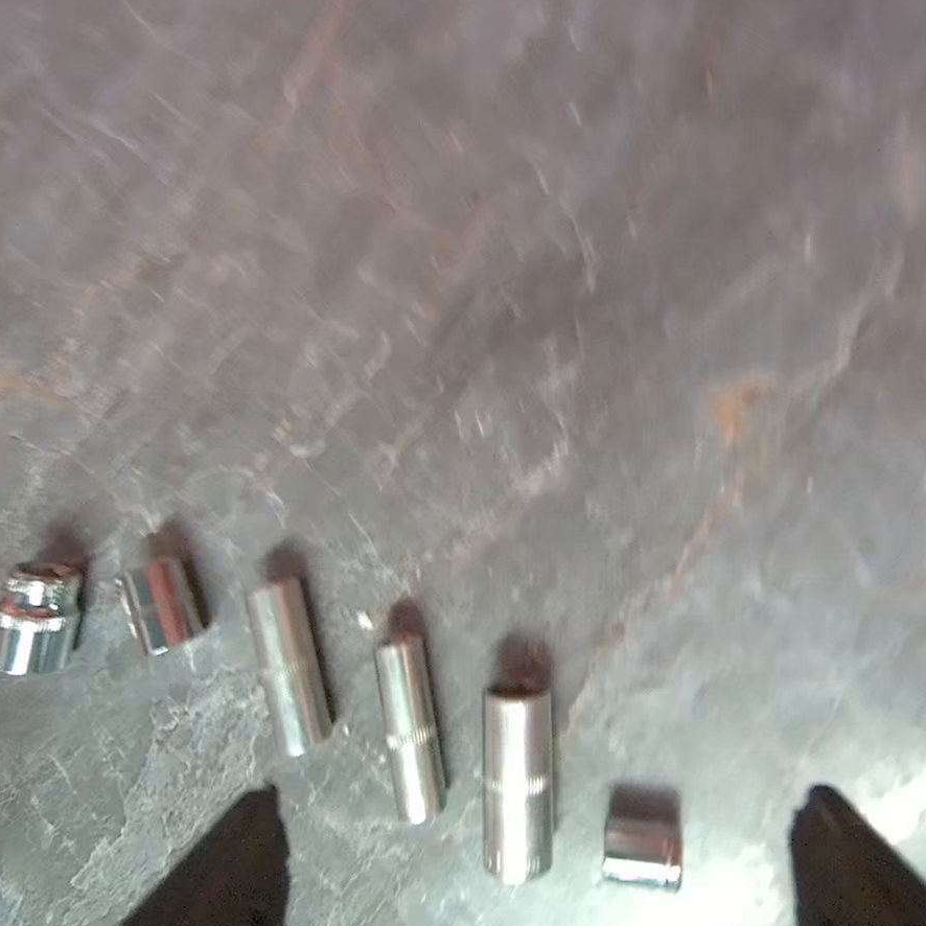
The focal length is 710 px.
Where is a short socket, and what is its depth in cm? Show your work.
Position in the image: (642, 838)
Edge pixels: (604, 840), (680, 853)
Size in the image = sqrt((680 - 604)**2 + (853 - 840)**2) = 77 px
Actual size ~ 2.2 cm
Depth = focal length * actual size / size in the image = 710 * 2.2 / 77 = 20.3 cm
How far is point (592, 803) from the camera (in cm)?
20.8
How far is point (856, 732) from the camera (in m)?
0.194
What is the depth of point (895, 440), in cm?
19.6
